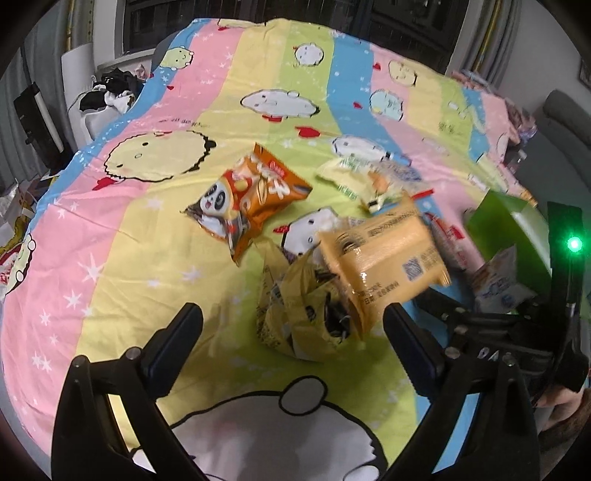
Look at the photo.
From the camera, how far is point (364, 225)?
[a] 15.0 centimeters
[b] 23.2 centimeters
[c] 9.7 centimeters
[d] 35.9 centimeters
=> a
For my depth test, please say which of point (277, 187) and point (217, 407) is the farther object.
[a] point (217, 407)
[b] point (277, 187)
=> b
Can you measure point (217, 407) to point (402, 122)?
[a] 143.0 centimeters
[b] 65.6 centimeters
=> b
Distance from camera: which is greater, point (221, 330) or point (402, 122)?
[a] point (402, 122)
[b] point (221, 330)
=> a
What's the camera depth reading for point (394, 234)?
[a] 14.8 centimeters
[b] 23.8 centimeters
=> a
From the camera, how far is point (426, 73)?
[a] 73.3 centimeters
[b] 46.9 centimeters
=> b
